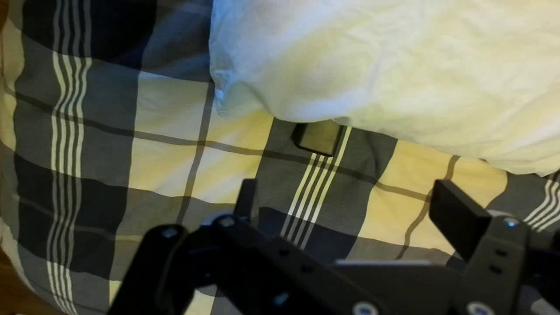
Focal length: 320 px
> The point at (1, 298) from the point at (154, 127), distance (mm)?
959 millimetres
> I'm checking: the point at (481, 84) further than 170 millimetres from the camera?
yes
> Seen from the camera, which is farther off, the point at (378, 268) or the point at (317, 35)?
the point at (317, 35)
